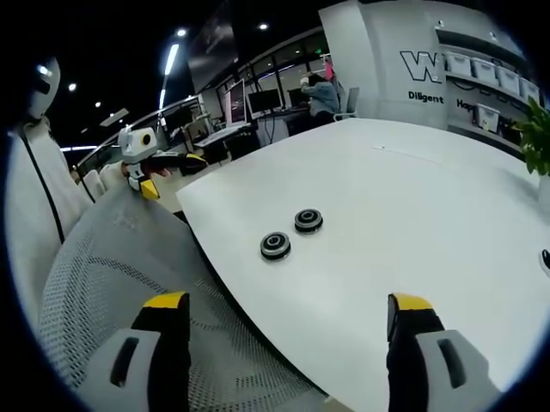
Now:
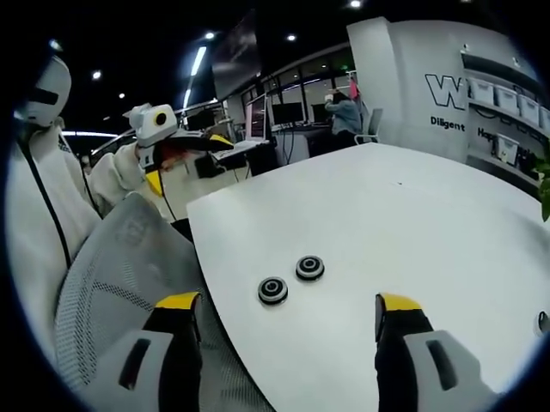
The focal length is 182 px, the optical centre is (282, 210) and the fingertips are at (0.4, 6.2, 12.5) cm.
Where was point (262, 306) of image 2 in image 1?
[266, 263]
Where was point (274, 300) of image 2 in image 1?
[277, 253]
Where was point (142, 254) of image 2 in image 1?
[138, 233]
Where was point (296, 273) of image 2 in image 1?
[295, 226]
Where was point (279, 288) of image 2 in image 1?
[281, 242]
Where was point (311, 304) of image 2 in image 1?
[314, 256]
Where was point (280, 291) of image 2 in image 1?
[282, 244]
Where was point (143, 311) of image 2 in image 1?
[142, 284]
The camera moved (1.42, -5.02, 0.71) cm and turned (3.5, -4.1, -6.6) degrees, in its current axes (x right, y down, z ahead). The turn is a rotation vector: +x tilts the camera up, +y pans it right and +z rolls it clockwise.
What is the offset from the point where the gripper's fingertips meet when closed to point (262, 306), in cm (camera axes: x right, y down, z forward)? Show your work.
In image 1: (266, 263)
Lens distortion: too large to triangulate
Estimated depth ≈ 23.1 cm
Right of the camera ≈ -2.9 cm
Down from the camera ≈ 13.6 cm
From the fingertips = (right, down, depth) - fingertips = (-2.9, 13.6, 23.1) - (0.4, 6.2, 12.5) = (-3.3, 7.4, 10.6) cm
If I closed now, would that point be between the fingertips? no
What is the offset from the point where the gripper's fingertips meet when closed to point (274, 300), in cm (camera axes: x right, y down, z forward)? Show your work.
In image 1: (277, 253)
Lens distortion: too large to triangulate
Estimated depth ≈ 22.2 cm
Right of the camera ≈ -1.1 cm
Down from the camera ≈ 12.0 cm
From the fingertips = (right, down, depth) - fingertips = (-1.1, 12.0, 22.2) - (0.4, 6.2, 12.5) = (-1.5, 5.8, 9.7) cm
If I closed now, would that point be between the fingertips? no
